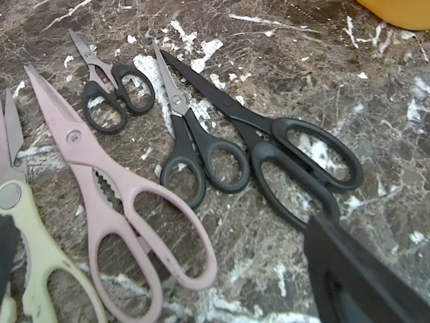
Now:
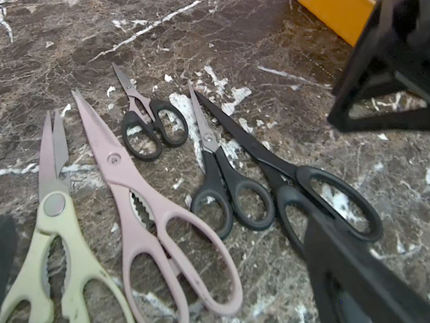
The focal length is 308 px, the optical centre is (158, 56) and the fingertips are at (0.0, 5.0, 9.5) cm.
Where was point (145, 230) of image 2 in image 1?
[112, 210]
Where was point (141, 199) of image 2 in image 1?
[106, 177]
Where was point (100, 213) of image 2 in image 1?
[62, 196]
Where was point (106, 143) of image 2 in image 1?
[64, 120]
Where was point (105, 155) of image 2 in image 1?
[63, 133]
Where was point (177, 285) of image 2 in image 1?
[148, 263]
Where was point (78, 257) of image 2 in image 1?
[38, 248]
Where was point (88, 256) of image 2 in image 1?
[49, 246]
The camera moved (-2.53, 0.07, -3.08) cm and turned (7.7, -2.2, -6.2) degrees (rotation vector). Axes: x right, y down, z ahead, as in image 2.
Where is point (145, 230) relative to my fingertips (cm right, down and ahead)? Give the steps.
Match in image 1: (112, 210)
Lens distortion: small
Without the rotation = (112, 210) rotated by (-7.7, 2.2, 6.2) degrees = (101, 259)
Shift in x = 101 − 145 = -44 px
Pixels from centre = 101 − 158 = -57 px
Depth = (focal length × move right − pixels from centre × move ahead) / shift = (308 × (-2.53) − (-57) × (-3.08)) / (-44) = (-779.24 − 175.56) / (-44) = -954.8 / (-44) = 21.7 cm
Right of the camera ≈ -0.9 cm
Down from the camera ≈ 11.5 cm
Offset = (right, down, depth) − fingertips = (-0.9, 11.5, 21.7) − (0.0, 5.0, 9.5) = (-0.9, 6.5, 12.2) cm
Between the fingers? no
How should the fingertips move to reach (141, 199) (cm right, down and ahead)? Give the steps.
Match in image 1: (106, 177)
Lens distortion: small
Without the rotation = (106, 177) rotated by (-7.7, 2.2, 6.2) degrees = (99, 220)
Shift in x = 99 − 141 = -42 px
Pixels from centre = 99 − 158 = -59 px
Depth = (focal length × move right − pixels from centre × move ahead) / shift = (308 × (-2.53) − (-59) × (-3.08)) / (-42) = (-779.24 − 181.72) / (-42) = -960.96 / (-42) = 22.9 cm
Right of the camera ≈ -1.3 cm
Down from the camera ≈ 10.0 cm
Offset = (right, down, depth) − fingertips = (-1.3, 10.0, 22.9) − (0.0, 5.0, 9.5) = (-1.3, 5.0, 13.4) cm
Between the fingers? no
